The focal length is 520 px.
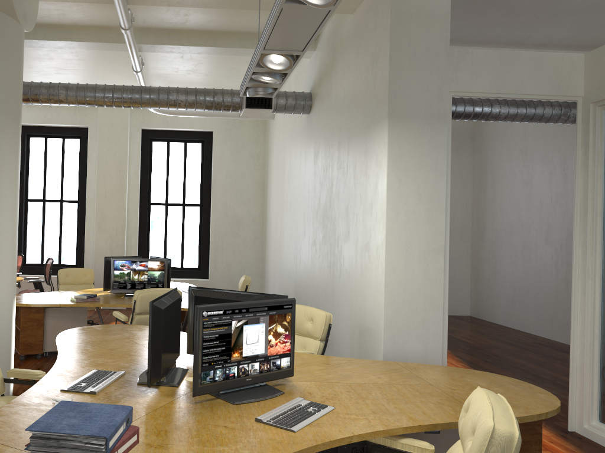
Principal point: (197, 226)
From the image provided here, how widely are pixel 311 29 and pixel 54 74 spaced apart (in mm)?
7264

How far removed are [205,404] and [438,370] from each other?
1946 millimetres

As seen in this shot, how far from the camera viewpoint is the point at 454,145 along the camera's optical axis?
11.7 m

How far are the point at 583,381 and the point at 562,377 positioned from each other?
2.33 meters

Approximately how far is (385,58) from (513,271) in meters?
7.44

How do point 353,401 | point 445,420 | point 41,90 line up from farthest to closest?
point 41,90
point 353,401
point 445,420

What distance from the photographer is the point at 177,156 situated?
19234mm

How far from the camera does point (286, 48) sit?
3341mm

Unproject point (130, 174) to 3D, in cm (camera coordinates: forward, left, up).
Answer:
(1148, 147, 113)

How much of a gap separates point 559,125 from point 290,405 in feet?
29.1

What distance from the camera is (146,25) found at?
275 inches

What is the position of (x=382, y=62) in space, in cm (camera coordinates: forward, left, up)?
(484, -170, 152)

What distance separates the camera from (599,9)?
611cm

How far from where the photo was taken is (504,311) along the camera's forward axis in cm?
1047

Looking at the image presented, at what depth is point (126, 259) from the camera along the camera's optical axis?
7.51m

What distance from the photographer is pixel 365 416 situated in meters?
2.81

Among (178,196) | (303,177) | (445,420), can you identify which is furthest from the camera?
(178,196)

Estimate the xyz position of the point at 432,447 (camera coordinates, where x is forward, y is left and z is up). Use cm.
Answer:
(261, -117, -110)

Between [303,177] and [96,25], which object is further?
[303,177]

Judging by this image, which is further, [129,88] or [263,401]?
[129,88]

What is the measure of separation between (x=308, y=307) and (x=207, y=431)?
2.67 metres

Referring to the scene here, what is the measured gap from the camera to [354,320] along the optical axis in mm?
5408
